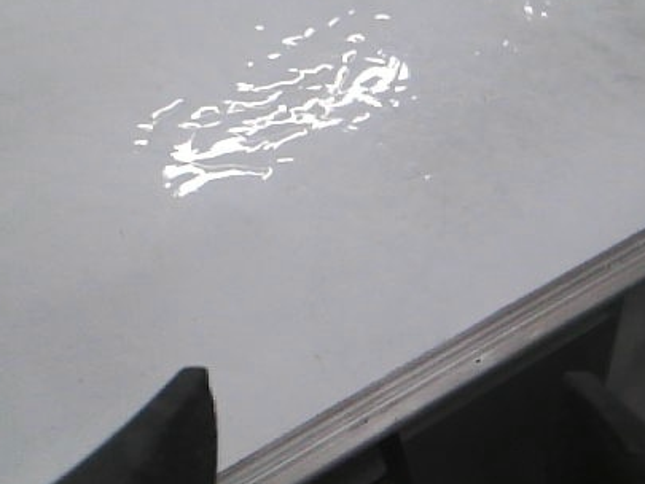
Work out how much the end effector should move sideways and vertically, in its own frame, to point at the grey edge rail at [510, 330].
It's 0.053 m to the right and 0.084 m down.

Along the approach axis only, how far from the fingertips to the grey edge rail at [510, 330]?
Around 0.175 m to go.

